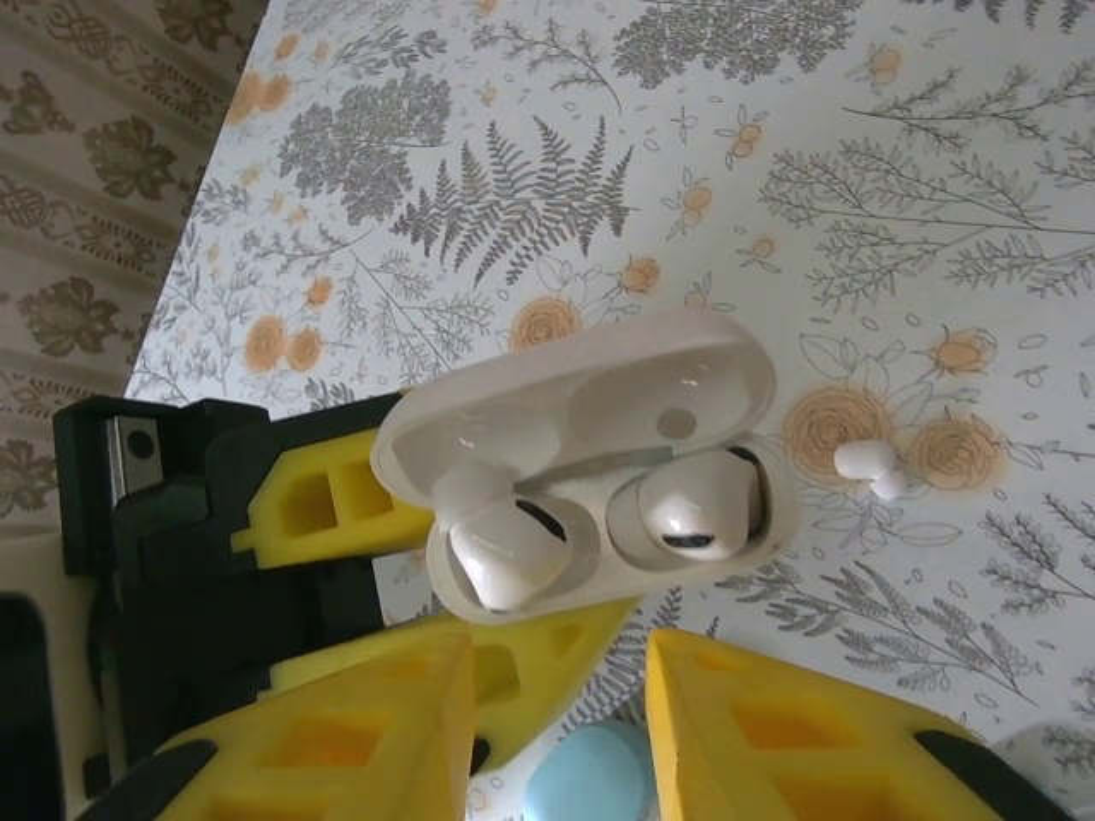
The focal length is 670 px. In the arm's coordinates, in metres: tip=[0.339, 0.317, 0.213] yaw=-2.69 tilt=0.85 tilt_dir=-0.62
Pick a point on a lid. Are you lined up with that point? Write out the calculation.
Lid: pixel (674, 383)
Spot straight below the gripper: (616, 654)
Error right in the image ≈ 0.019 m
Error up in the image ≈ 0.037 m
Image right, in the arm's axes = (cos(yaw), sin(yaw)) = (cos(-2.69), sin(-2.69)) = (-0.900, -0.436)
Image up, in the arm's axes = (-sin(yaw), cos(yaw)) = (0.436, -0.900)
Move = error right * image right + error up * image up = 0.019 * (-0.900, -0.436) + 0.037 * (0.436, -0.900) = (-0.001, -0.042) m
New position = tip + move = (0.339, 0.317) + (-0.001, -0.042) = (0.338, 0.275) m
Length of the move = sqrt((-0.001)^2 + (-0.042)^2) = 0.042 m
Lined up (within 0.02 m)? 0.042 >= 0.02, so no
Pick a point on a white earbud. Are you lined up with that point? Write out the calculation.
White earbud: pixel (510, 548)
Spot straight below the gripper: (616, 654)
Error right in the image ≈ -0.002 m
Error up in the image ≈ 0.016 m
Image right, in the arm's axes = (cos(yaw), sin(yaw)) = (cos(-2.69), sin(-2.69)) = (-0.900, -0.436)
Image up, in the arm's axes = (-sin(yaw), cos(yaw)) = (0.436, -0.900)
Move = error right * image right + error up * image up = -0.002 * (-0.900, -0.436) + 0.016 * (0.436, -0.900) = (0.009, -0.014) m
New position = tip + move = (0.339, 0.317) + (0.009, -0.014) = (0.348, 0.303) m
Length of the move = sqrt(0.009^2 + (-0.014)^2) = 0.017 m
Lined up (within 0.02 m)? 0.017 < 0.02, so yes
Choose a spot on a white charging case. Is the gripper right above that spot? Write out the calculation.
White charging case: pixel (579, 411)
Spot straight below the gripper: (616, 654)
Error right in the image ≈ 0.006 m (measured parallel to the ground, though from here the point appears left of the landing spot)
Error up in the image ≈ 0.034 m
Image right, in the arm's axes = (cos(yaw), sin(yaw)) = (cos(-2.69), sin(-2.69)) = (-0.900, -0.436)
Image up, in the arm's axes = (-sin(yaw), cos(yaw)) = (0.436, -0.900)
Move = error right * image right + error up * image up = 0.006 * (-0.900, -0.436) + 0.034 * (0.436, -0.900) = (0.009, -0.033) m
New position = tip + move = (0.339, 0.317) + (0.009, -0.033) = (0.348, 0.284) m
Length of the move = sqrt(0.009^2 + (-0.033)^2) = 0.034 m
Lined up (within 0.02 m)? 0.034 >= 0.02, so no
